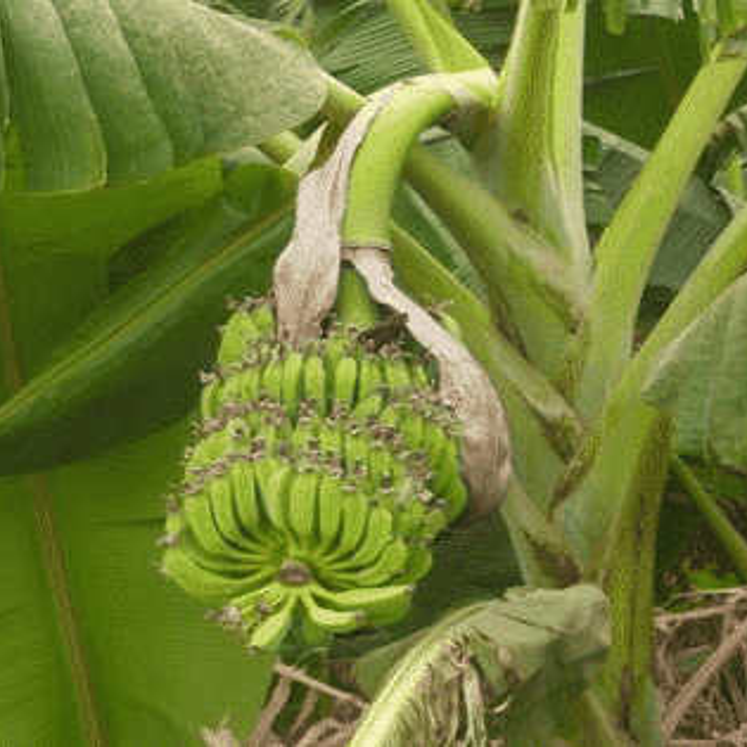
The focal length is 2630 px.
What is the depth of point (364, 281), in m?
3.215
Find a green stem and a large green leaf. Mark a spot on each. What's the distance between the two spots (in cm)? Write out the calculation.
Green stem: pixel (643, 233), depth ≈ 376.5 cm
Large green leaf: pixel (143, 337), depth ≈ 384.4 cm
Difference across the image ≈ 73.3 cm
Depth difference = 384.4 − 376.5 = 7.9 cm
Straight-line distance = √(difference across the image² + depth difference²) = √(73.3² + 7.9²) = 73.7 cm
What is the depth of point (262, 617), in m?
3.114
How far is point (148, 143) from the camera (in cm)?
347.2
